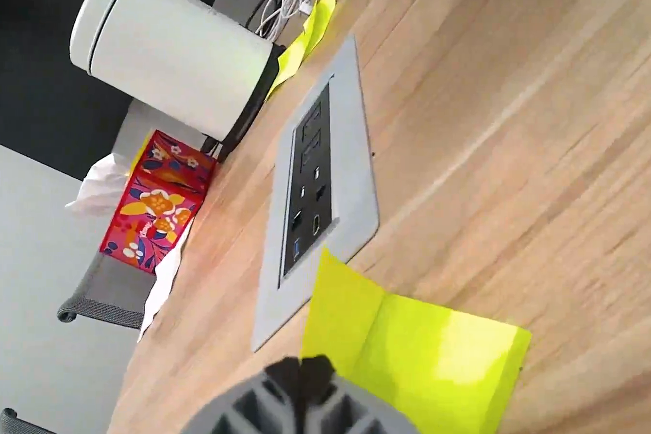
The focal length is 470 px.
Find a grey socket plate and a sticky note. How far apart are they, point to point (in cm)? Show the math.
Grey socket plate: pixel (355, 209), depth ≈ 23.7 cm
Sticky note: pixel (445, 366), depth ≈ 13.1 cm
Offset in the image plane ≈ 5.4 cm
Depth offset = 23.7 − 13.1 = 10.6 cm
Distance = √(offset in the image plane² + depth offset²) = √(5.4² + 10.6²) = 11.9 cm
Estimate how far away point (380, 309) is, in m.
0.168
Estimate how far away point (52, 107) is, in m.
1.122
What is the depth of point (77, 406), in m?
2.204
